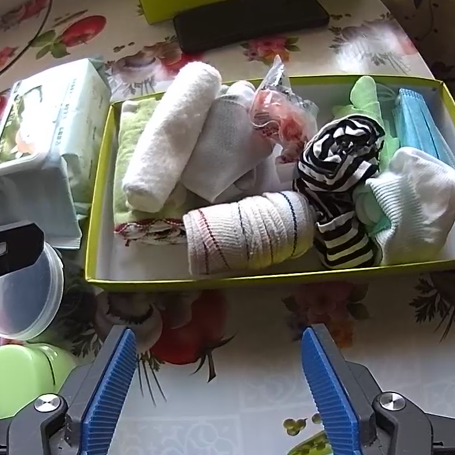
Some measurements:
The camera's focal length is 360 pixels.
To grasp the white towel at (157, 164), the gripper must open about 33mm.
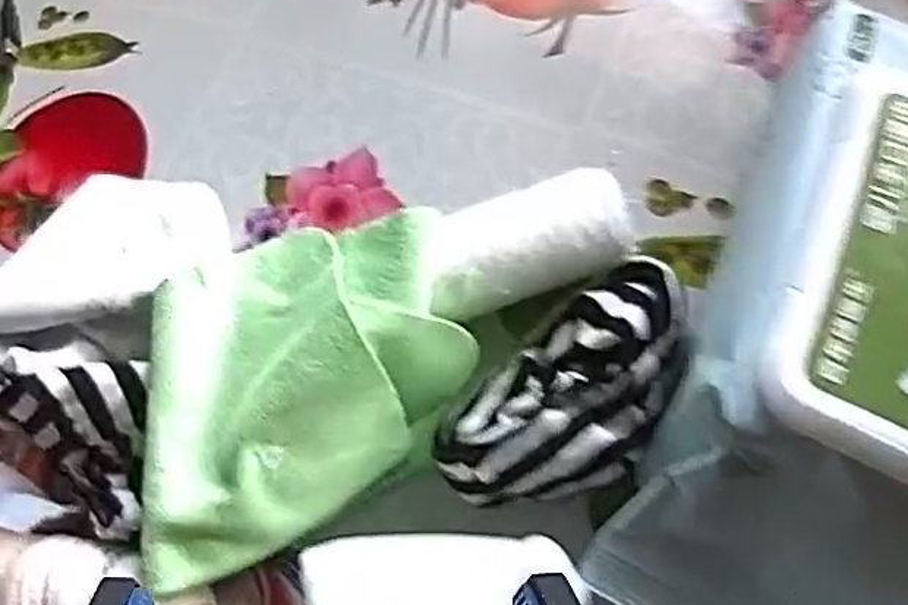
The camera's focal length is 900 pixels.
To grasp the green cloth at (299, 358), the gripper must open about 80mm.
